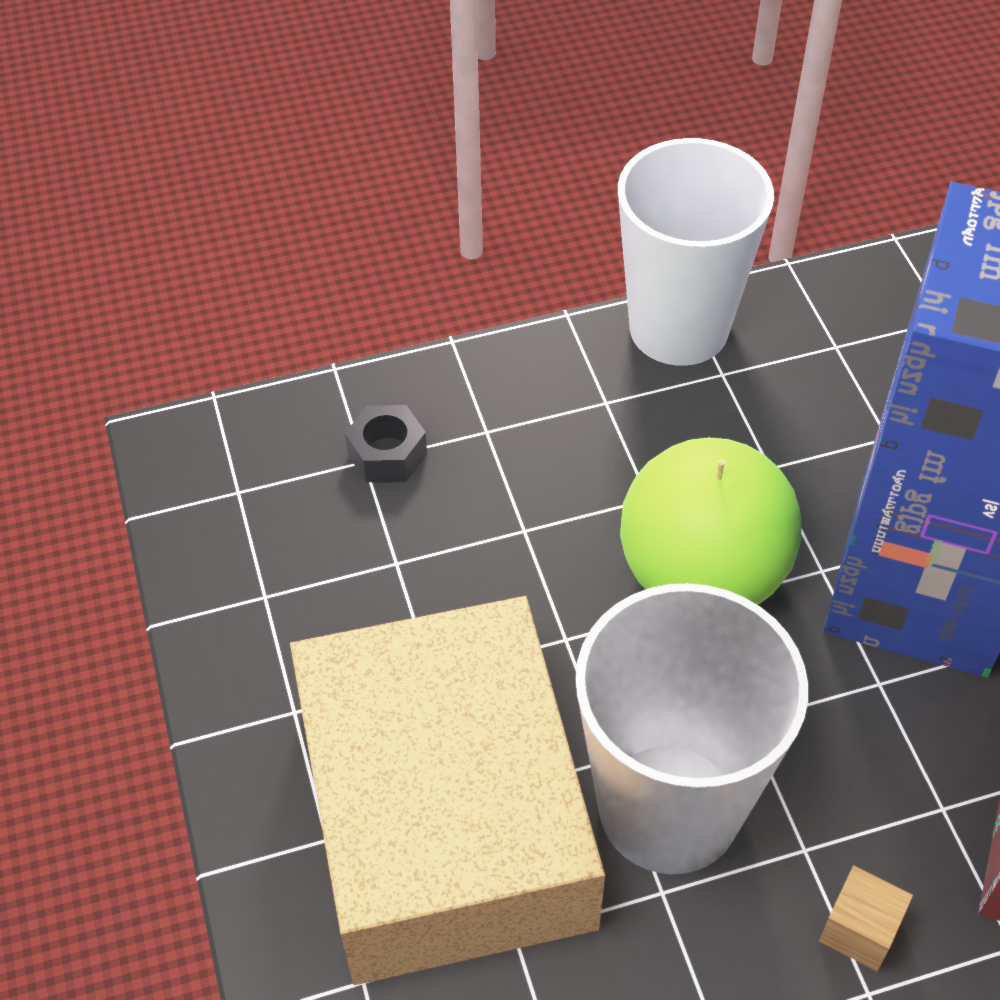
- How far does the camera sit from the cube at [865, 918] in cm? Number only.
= 58.1
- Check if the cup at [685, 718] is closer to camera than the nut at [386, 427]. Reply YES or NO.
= YES.
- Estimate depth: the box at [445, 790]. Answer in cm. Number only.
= 57.9
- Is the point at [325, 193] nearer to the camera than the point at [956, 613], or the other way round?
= point at [956, 613]
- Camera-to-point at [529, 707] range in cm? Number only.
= 59.9
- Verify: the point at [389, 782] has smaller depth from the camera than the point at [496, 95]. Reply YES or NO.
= YES.
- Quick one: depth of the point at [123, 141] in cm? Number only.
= 208.7
